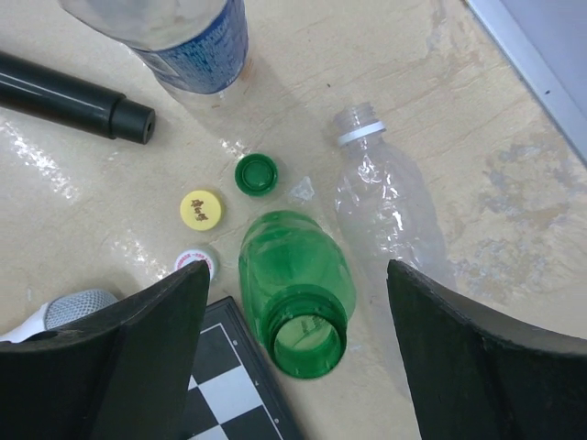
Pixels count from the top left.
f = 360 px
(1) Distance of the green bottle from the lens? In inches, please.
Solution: 5.8
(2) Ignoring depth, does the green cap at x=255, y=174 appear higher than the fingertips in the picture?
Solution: yes
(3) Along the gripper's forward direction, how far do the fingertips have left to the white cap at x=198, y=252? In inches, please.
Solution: 2.7
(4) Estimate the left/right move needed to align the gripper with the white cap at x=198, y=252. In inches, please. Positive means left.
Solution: 2.8
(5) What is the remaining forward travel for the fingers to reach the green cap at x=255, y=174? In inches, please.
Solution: 4.4
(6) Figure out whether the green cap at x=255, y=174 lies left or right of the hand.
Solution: left
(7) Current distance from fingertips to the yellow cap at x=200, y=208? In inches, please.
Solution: 5.0
